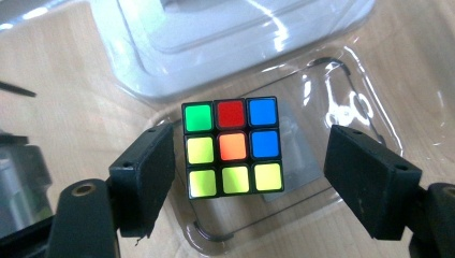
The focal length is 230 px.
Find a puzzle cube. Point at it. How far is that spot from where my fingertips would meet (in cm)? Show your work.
Where the fingertips would meet: pixel (245, 142), depth ≈ 11.2 cm
Puzzle cube: pixel (232, 146), depth ≈ 12.9 cm
Forward = object depth - fingertip depth = 12.9 - 11.2 = 1.7 cm
Right of the fingertips ≈ -0.6 cm
Down from the fingertips ≈ 0.3 cm
Straight-line distance = √(forward² + right² + down²) = √(1.7² + (-0.6)² + 0.3²) = 1.8 cm
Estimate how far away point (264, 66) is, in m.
0.20
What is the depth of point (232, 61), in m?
0.20
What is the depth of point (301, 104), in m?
0.20
